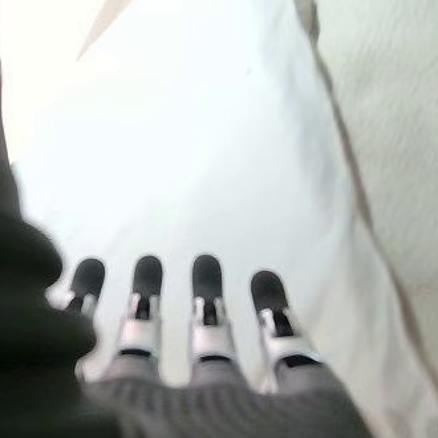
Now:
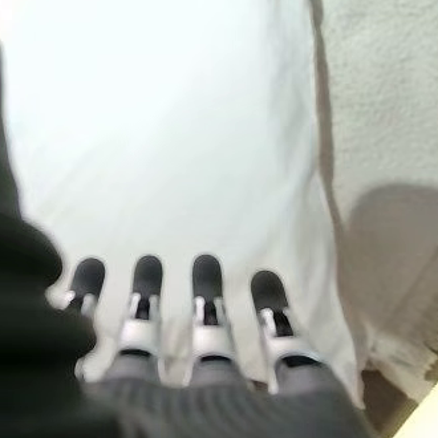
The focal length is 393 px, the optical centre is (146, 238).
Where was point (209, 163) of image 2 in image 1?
[248, 223]
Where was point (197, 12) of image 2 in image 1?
[215, 94]
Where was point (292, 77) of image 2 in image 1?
[316, 137]
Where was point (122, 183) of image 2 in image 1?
[162, 252]
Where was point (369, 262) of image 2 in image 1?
[428, 303]
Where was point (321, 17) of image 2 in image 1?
[332, 85]
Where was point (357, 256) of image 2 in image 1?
[414, 299]
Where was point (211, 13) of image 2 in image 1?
[230, 93]
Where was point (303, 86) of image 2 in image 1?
[328, 144]
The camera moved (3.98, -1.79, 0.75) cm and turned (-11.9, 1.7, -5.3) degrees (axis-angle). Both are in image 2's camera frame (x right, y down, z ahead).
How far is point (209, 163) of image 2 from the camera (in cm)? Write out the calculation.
Same point in image 1: (248, 223)
Lens distortion: small
Corrected for the turn = (248, 223) rotated by (11.9, -1.7, 5.3) degrees = (243, 149)
Shift in x = 243 − 209 = 34 px
Pixels from centre = 243 − 146 = 97 px
Depth = (focal length × move right − pixels from centre × move ahead) ÷ shift = (393 × 3.98 − 97 × 0.75) ÷ 34 = (1564.14 − 72.75) ÷ 34 = 1491.39 ÷ 34 = 43.9 cm
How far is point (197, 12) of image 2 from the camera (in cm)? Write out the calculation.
Same point in image 1: (215, 94)
Lens distortion: small
Corrected for the turn = (215, 94) rotated by (11.9, -1.7, 5.3) degrees = (228, 1)
Shift in x = 228 − 197 = 31 px
Pixels from centre = 228 − 146 = 82 px
Depth = (focal length × move right − pixels from centre × move ahead) ÷ shift = (393 × 3.98 − 82 × 0.75) ÷ 31 = (1564.14 − 61.5) ÷ 31 = 1502.64 ÷ 31 = 48.5 cm
